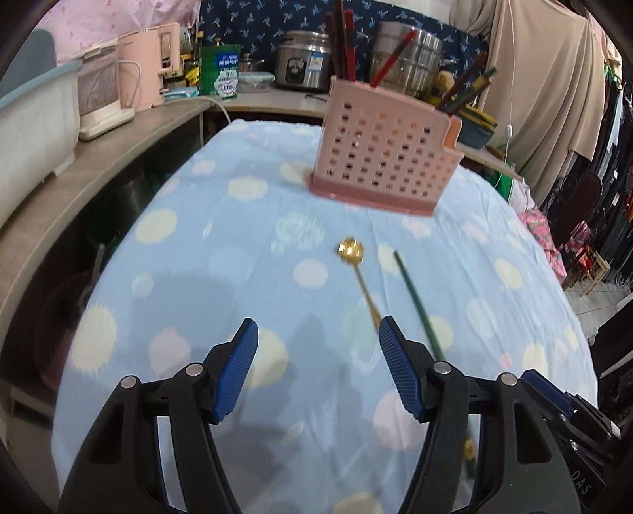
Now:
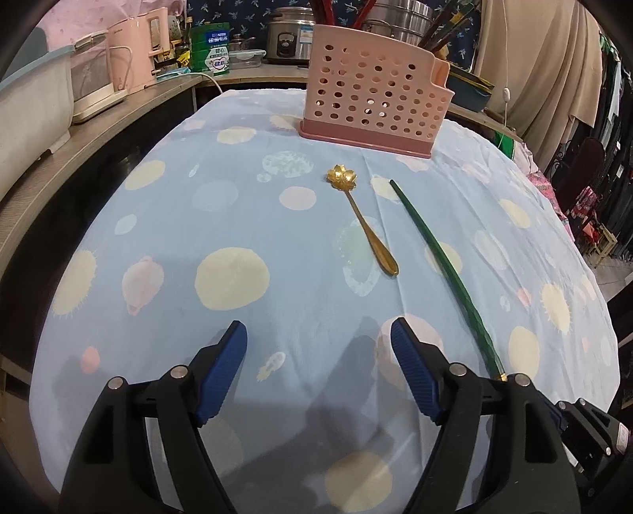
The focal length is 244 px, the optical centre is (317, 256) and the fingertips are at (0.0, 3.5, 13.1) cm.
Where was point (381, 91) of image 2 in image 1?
[393, 155]
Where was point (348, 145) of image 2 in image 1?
[357, 205]
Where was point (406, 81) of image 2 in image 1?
[419, 145]
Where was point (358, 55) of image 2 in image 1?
[375, 117]
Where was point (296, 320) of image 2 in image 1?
[312, 396]
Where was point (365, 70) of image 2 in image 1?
[381, 133]
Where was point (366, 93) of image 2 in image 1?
[380, 155]
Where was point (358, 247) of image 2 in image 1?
[363, 328]
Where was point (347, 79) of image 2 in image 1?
[362, 141]
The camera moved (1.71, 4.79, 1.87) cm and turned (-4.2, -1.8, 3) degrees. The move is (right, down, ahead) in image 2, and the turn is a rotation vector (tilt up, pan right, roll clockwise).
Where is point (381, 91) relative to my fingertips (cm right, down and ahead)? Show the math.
In image 1: (393, 155)
Lens distortion: too large to triangulate
Depth ≈ 22.4 cm
Right of the camera ≈ 7.3 cm
Down from the camera ≈ -18.7 cm
From the fingertips = (right, down, depth) - fingertips = (7.3, -18.7, 22.4) - (0.0, 3.5, 13.1) = (7.3, -22.2, 9.3) cm
Would closing now pinch that exact spot? no
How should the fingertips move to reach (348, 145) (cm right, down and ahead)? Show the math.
In image 1: (357, 205)
Lens distortion: too large to triangulate
Depth ≈ 27.5 cm
Right of the camera ≈ 3.9 cm
Down from the camera ≈ -13.6 cm
From the fingertips = (right, down, depth) - fingertips = (3.9, -13.6, 27.5) - (0.0, 3.5, 13.1) = (3.9, -17.1, 14.4) cm
Would closing now pinch that exact spot? no
